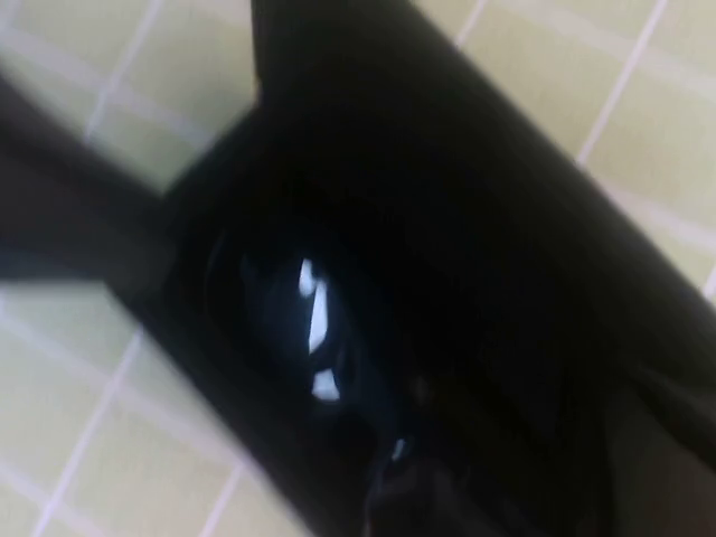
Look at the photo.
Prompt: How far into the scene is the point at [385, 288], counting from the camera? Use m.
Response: 0.210

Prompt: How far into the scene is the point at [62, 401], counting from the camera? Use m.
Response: 0.222

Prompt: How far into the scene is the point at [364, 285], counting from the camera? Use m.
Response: 0.211

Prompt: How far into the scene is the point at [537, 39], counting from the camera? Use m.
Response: 0.221

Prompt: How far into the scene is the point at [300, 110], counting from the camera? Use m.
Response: 0.222

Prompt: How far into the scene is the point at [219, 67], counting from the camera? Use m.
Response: 0.234

